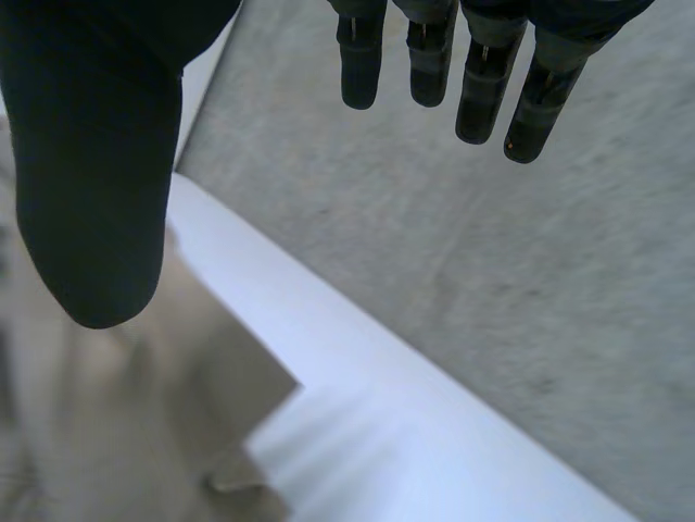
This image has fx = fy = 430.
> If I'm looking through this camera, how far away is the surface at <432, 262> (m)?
0.64
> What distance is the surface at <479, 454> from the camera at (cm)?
47
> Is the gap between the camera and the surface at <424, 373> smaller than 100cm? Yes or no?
Yes
